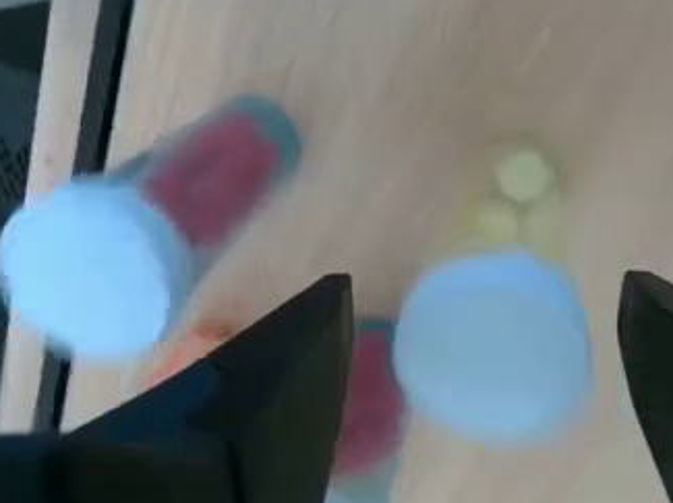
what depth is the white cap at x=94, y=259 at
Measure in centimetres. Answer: About 9.2 cm.
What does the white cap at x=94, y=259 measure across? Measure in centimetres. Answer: Close to 2.5 cm.
